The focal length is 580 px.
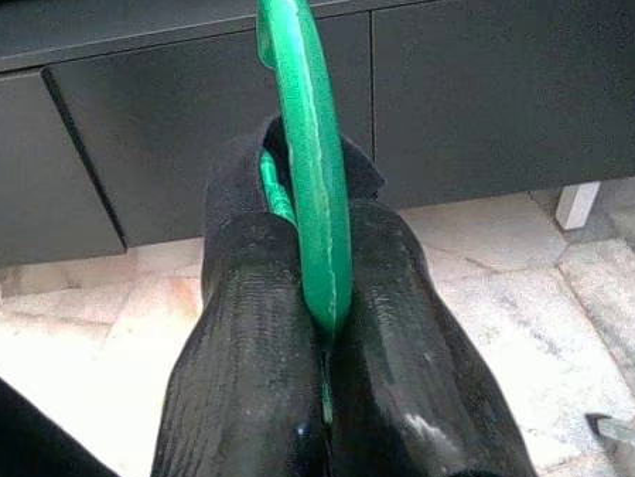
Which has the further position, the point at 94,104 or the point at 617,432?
the point at 617,432

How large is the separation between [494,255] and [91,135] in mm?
722

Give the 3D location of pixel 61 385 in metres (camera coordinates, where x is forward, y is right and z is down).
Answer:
(0.962, -0.440, 0.253)

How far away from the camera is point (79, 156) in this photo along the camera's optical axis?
27.80 inches

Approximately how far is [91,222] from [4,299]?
441mm

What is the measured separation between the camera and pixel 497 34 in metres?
0.653

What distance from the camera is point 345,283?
0.066 m

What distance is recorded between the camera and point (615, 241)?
106.0 centimetres

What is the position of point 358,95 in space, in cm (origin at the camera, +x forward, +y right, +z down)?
(69.2, 4.8, -17.3)

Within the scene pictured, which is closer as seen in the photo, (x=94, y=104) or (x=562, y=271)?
(x=94, y=104)

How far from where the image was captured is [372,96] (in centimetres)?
69.7

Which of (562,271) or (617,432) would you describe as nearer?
(617,432)

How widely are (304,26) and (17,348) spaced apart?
1.122 meters

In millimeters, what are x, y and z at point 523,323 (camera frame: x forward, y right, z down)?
(968, 332, 136)

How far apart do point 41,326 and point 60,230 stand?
0.334 m

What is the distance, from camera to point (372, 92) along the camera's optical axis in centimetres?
69.3

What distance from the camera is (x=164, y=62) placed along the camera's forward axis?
0.627 metres

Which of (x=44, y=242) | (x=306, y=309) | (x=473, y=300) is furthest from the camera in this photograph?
(x=473, y=300)

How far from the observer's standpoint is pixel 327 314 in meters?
0.066

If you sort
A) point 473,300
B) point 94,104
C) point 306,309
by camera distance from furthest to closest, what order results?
point 473,300
point 94,104
point 306,309

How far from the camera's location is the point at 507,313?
3.229 ft

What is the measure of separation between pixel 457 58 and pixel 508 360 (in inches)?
19.41

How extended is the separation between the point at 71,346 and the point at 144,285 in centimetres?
17.1
